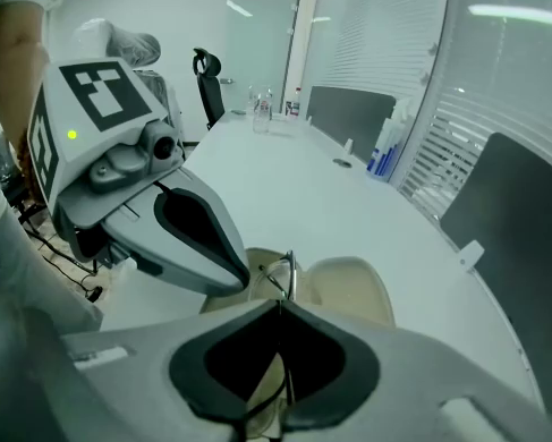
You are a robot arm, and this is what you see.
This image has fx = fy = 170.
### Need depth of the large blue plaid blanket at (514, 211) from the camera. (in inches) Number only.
not found

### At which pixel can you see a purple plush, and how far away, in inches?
no purple plush in this image

### Is it the surface at (391, 211) or the surface at (215, 319) that's farther from the camera?
surface at (391, 211)

